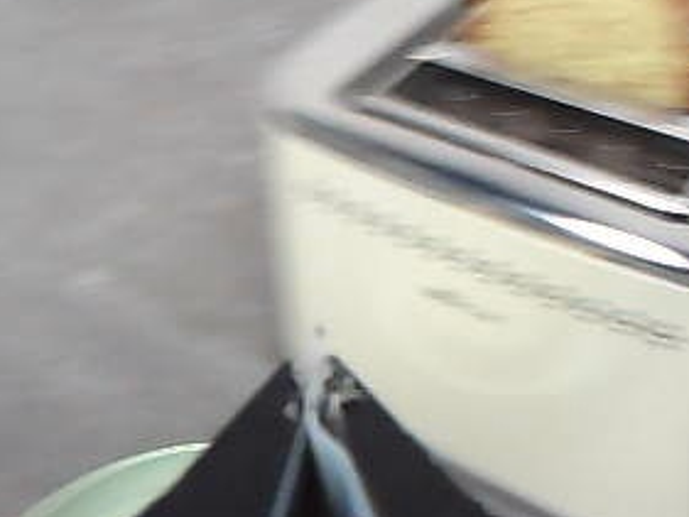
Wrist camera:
[request] Guess how far point x=467, y=439 is from the lens. Answer in centimeters. Round it. Answer in a sentence.
[reply] The scene depth at point x=467, y=439 is 50 centimetres.
[request] What's the range from the camera to point x=462, y=309 in centimeters? Round it. Answer in a sentence.
[reply] Measured from the camera, point x=462, y=309 is 45 centimetres away.
[request] In this image, is point x=77, y=466 over 30 centimetres away from the camera?
[reply] Yes
[request] For this photo, is point x=114, y=449 or point x=79, y=236 closer to the camera? Answer in a sentence.
[reply] Between point x=114, y=449 and point x=79, y=236, the one that comes first in depth is point x=114, y=449.
[request] Compare point x=212, y=422 with point x=305, y=109: which one is closer to the camera? Answer in a sentence.
[reply] Comparing point x=212, y=422 with point x=305, y=109, the nearer to the camera is point x=305, y=109.
